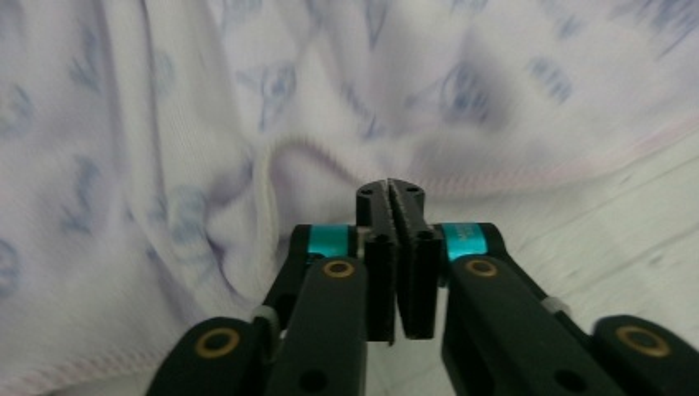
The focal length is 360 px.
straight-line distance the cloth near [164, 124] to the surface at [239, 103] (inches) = 1.2
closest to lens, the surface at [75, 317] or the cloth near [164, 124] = surface at [75, 317]
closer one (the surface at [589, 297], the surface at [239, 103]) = surface at [589, 297]
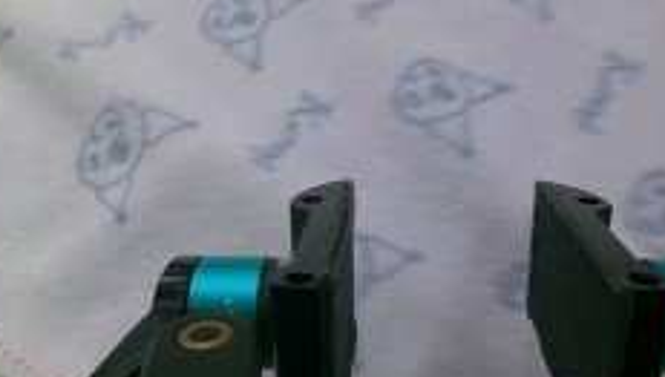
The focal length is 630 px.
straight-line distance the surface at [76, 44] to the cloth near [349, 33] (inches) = 3.0
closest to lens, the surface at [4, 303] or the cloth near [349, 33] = surface at [4, 303]
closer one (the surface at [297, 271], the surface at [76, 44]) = surface at [297, 271]
